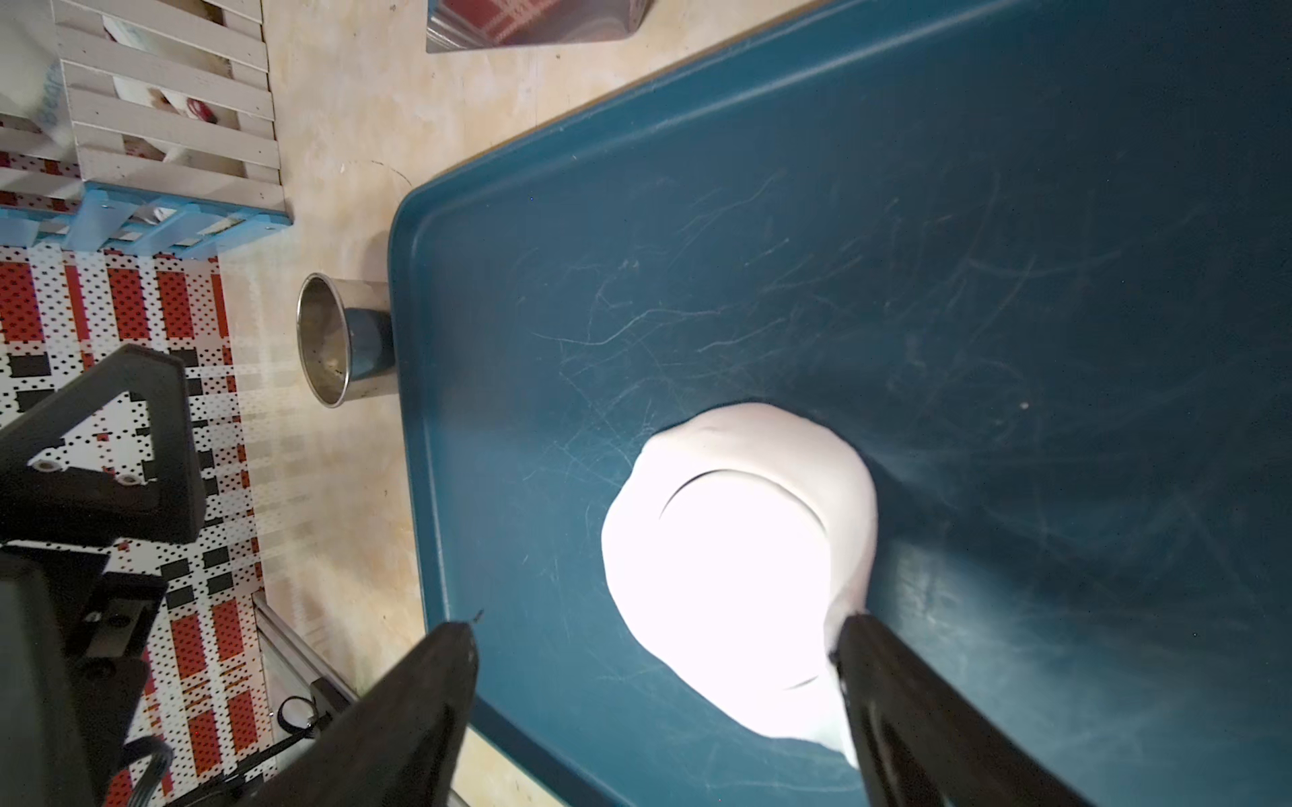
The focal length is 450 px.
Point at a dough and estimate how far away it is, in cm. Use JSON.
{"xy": [737, 533], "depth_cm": 14.2}
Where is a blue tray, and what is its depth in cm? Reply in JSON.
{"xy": [935, 225], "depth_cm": 10.8}
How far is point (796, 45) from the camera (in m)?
0.119
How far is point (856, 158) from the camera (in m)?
0.116
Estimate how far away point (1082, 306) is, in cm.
9.4
